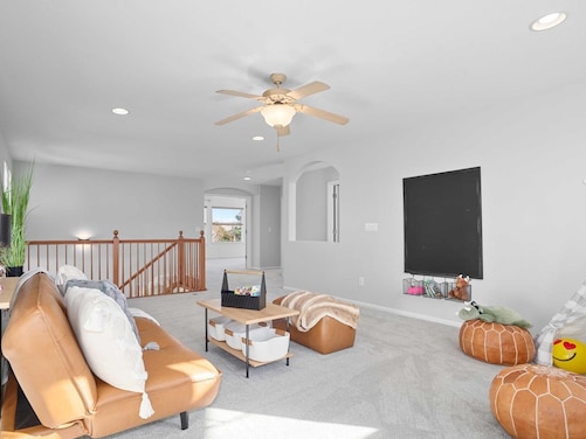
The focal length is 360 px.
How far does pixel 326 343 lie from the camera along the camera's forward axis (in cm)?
320

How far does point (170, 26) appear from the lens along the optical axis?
2.38 meters

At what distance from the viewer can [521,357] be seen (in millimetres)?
3072

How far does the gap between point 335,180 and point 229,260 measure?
22.5 feet

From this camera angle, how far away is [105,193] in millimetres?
7821

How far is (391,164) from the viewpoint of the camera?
196 inches

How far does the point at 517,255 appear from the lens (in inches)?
150

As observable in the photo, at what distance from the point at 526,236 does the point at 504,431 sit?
2.27m

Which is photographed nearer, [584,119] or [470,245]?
[584,119]

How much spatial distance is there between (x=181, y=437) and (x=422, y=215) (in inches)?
147

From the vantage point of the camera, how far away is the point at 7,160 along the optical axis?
18.5 ft

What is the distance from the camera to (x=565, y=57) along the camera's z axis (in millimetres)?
3033

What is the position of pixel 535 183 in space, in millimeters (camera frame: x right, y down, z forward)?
(2377, -346, 3733)

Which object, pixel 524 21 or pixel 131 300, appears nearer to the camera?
pixel 524 21

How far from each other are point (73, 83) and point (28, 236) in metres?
5.46

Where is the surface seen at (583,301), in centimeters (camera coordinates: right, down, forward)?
(216, 62, 283)

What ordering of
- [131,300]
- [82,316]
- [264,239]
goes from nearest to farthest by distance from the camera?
1. [82,316]
2. [131,300]
3. [264,239]

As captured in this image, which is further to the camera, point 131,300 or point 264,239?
point 264,239

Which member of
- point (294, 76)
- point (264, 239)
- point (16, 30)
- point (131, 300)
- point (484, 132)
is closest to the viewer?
point (16, 30)

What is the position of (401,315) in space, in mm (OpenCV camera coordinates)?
(1398, 1261, 4720)

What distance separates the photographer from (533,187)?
12.3 ft

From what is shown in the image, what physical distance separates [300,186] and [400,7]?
5.69 meters

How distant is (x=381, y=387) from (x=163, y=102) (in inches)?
133
